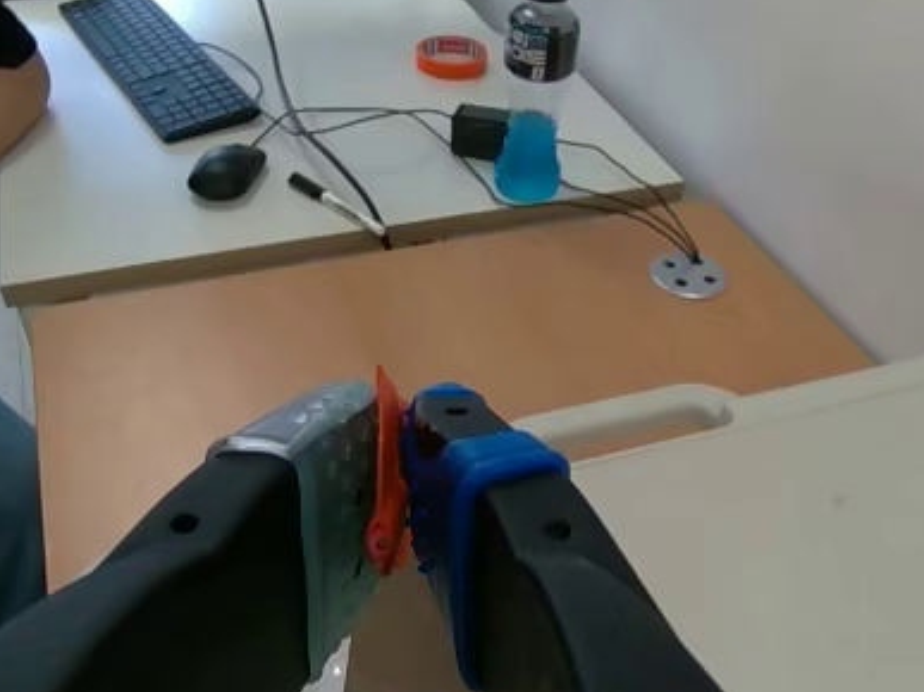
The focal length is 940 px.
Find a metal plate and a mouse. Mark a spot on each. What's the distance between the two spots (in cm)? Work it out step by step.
Metal plate: pixel (684, 277), depth ≈ 90.3 cm
Mouse: pixel (228, 170), depth ≈ 93.6 cm
Difference in the image plane ≈ 46.3 cm
Depth difference = 93.6 - 90.3 = 3.3 cm
Straight-line distance = √(difference in the image plane² + depth difference²) = √(46.3² + 3.3²) = 46.4 cm
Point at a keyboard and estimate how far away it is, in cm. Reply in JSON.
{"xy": [180, 91], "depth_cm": 106.2}
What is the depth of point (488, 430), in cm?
11.2
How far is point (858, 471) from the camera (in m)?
0.431
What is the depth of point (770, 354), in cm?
83.1
